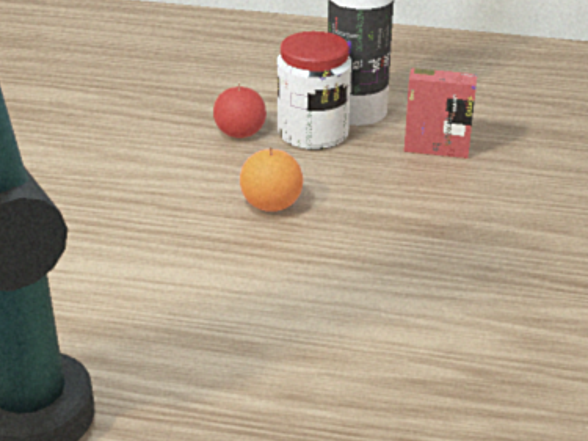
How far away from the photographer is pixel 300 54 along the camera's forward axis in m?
1.146

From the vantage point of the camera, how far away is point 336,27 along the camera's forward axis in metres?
1.192

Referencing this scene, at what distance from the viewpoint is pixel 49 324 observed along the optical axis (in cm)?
78.7

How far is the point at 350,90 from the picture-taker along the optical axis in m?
1.226

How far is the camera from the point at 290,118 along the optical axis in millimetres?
1183

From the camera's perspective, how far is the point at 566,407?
0.866 m

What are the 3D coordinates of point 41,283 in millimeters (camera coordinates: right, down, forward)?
(-182, 45, 764)

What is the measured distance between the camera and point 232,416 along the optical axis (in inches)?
33.78

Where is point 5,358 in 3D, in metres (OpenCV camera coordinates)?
(-0.212, 0.102, 0.781)

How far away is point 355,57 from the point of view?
3.937 feet

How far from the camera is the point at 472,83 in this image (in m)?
1.136

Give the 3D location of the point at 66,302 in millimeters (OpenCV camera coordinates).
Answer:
(-210, 75, 978)
